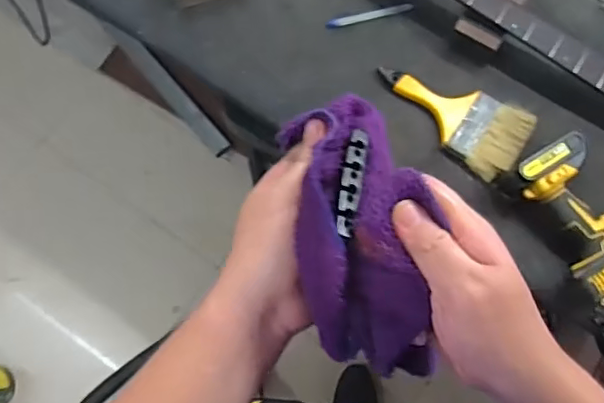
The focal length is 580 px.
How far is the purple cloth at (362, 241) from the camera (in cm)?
37.6
